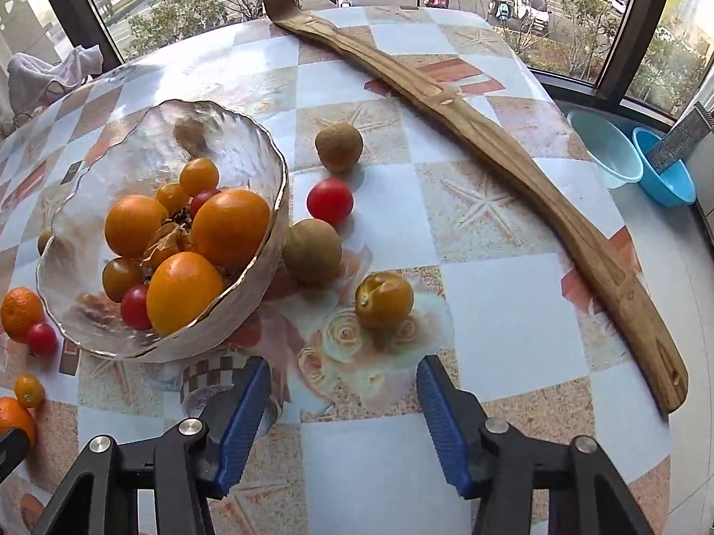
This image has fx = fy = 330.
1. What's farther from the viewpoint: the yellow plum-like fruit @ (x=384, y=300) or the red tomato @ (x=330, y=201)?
Farther: the red tomato
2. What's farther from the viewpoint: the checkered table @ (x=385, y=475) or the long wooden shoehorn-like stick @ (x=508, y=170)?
Farther: the long wooden shoehorn-like stick
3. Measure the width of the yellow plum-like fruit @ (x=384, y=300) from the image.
2.2 centimeters, roughly.
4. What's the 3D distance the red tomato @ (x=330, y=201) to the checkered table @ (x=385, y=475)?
Best guess: 11.9 centimeters.
